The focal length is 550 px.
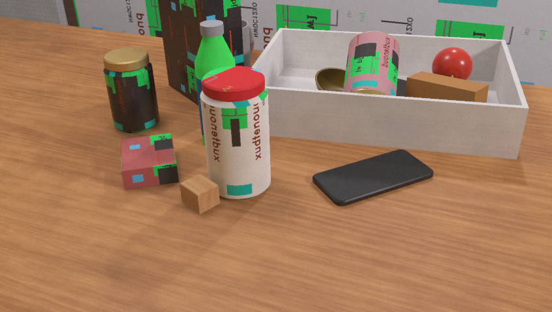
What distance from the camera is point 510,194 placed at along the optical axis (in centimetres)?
66.5

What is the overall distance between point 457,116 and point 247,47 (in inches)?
15.25

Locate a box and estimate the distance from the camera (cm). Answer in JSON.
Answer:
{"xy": [148, 161], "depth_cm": 69.2}

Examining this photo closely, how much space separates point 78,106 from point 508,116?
0.650 meters

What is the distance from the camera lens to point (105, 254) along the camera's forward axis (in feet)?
1.926

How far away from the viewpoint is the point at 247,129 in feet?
2.013

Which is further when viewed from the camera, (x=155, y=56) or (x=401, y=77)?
(x=155, y=56)

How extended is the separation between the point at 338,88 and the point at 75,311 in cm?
52.6

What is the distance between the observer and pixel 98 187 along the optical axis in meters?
0.697

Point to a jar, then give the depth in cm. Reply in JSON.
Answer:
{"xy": [236, 130], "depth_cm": 61.1}

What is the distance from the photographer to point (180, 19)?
843 millimetres

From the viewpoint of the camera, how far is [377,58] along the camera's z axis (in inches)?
30.01

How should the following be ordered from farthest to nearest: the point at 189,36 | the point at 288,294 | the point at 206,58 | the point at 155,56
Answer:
1. the point at 155,56
2. the point at 189,36
3. the point at 206,58
4. the point at 288,294

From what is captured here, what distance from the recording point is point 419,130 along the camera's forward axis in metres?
0.743

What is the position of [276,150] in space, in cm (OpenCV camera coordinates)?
(0.0, -0.8, 76.6)

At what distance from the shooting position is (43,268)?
57.0 centimetres

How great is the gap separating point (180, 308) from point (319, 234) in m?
0.173

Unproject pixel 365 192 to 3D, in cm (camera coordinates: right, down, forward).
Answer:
(10.7, 4.4, 66.0)

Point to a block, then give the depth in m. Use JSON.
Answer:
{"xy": [445, 88], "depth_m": 0.758}

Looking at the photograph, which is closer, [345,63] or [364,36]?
[364,36]

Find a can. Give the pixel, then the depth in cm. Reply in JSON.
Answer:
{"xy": [372, 64], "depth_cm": 75.8}
